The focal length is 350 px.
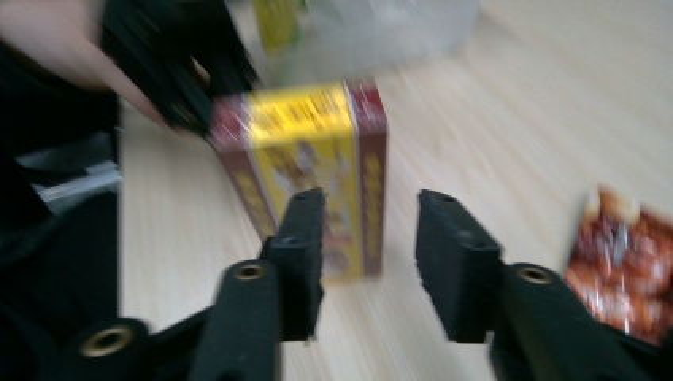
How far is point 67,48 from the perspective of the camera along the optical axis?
19.0cm

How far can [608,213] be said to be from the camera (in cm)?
21.2

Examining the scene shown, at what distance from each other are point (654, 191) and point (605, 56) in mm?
163

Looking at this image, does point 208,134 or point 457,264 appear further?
point 208,134

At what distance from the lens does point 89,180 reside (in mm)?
1148

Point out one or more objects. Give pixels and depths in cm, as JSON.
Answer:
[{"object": "box", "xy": [313, 170], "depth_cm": 13.5}]

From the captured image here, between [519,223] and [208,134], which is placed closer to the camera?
[208,134]

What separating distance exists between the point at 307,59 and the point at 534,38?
0.24m

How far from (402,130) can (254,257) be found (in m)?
0.15

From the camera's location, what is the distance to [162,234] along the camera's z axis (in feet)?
0.80

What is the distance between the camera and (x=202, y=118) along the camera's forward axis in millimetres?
189

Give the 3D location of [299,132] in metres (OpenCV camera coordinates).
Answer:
(-0.013, -0.021, 0.123)

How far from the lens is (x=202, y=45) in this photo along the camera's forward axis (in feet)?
0.64

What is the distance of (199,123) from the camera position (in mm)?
190

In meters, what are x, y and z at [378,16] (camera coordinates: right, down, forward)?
(0.050, -0.204, 0.399)

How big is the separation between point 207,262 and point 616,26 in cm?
44.9

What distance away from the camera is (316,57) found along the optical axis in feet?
0.94

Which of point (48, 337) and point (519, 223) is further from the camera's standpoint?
point (48, 337)
